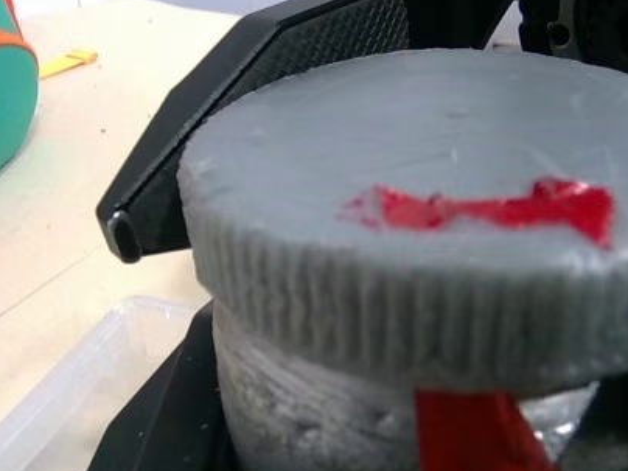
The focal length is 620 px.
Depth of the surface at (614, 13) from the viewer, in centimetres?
9.4 centimetres

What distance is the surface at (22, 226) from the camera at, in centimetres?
36.2 centimetres

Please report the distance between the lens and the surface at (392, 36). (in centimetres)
10.0 centimetres

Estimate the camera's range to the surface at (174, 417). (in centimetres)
6.5 centimetres

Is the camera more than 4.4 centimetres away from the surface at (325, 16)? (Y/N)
Y

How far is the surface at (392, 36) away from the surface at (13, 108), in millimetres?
377 millimetres

